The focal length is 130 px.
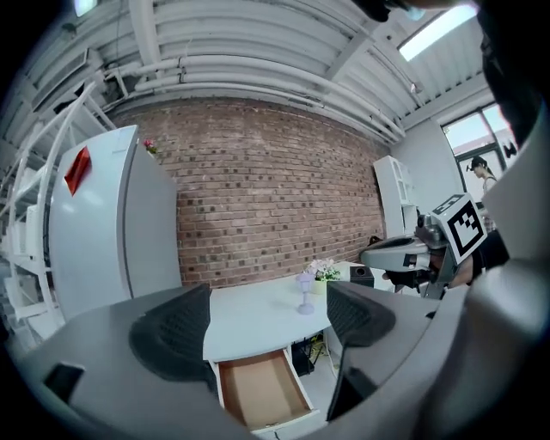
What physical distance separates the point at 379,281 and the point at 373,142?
2459 mm

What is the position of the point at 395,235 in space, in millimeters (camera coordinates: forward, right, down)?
(1359, 1600, 239)

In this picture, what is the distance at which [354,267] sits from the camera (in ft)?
2.48

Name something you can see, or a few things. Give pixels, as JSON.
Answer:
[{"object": "drawer", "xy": [263, 392]}]

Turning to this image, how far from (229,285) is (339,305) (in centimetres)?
102.7

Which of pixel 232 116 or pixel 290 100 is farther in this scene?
pixel 290 100

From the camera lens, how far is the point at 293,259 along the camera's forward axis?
108.2cm

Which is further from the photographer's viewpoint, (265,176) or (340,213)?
(340,213)

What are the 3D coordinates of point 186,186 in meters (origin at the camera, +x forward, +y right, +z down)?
(0.899, -0.693, -0.252)

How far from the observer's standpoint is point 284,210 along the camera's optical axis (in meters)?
1.11

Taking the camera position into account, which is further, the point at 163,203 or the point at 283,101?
the point at 283,101

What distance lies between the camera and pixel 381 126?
1555 millimetres

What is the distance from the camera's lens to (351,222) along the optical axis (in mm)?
1353

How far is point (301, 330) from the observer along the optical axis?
40.9 cm

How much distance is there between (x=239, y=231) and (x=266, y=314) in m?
0.61

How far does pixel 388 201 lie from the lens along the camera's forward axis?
1.46m

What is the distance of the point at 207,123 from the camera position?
39.76 inches

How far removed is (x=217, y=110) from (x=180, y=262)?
1468 mm
